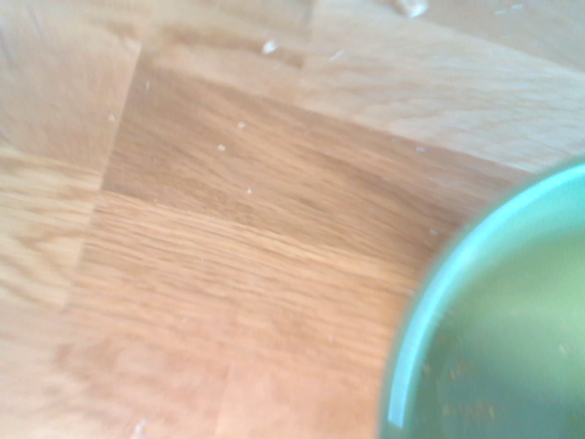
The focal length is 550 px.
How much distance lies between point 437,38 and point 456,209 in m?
0.070

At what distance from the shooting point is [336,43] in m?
0.217

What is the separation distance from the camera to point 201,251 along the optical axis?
19.9 cm

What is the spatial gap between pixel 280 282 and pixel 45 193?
8.7 centimetres

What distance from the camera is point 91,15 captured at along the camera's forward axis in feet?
0.662

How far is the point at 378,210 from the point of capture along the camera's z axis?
21.2cm

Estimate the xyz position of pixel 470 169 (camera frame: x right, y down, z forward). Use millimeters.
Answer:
(70, -20, 220)

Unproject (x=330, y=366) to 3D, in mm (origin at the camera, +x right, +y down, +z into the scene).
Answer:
(14, 53, 202)

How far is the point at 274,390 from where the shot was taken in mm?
198

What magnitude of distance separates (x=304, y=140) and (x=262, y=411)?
10.0cm

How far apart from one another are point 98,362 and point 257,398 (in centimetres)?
5.6

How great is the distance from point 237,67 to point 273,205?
54 millimetres

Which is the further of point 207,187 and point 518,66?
point 518,66

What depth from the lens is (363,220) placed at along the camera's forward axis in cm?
21.0

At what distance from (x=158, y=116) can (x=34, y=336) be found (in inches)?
3.42

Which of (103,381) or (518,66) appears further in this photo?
(518,66)

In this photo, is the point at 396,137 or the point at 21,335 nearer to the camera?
the point at 21,335

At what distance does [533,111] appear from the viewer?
228 mm

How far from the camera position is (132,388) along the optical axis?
191mm

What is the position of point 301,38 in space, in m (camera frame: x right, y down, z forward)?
(0.003, -0.070, 0.215)

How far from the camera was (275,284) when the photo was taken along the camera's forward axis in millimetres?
202
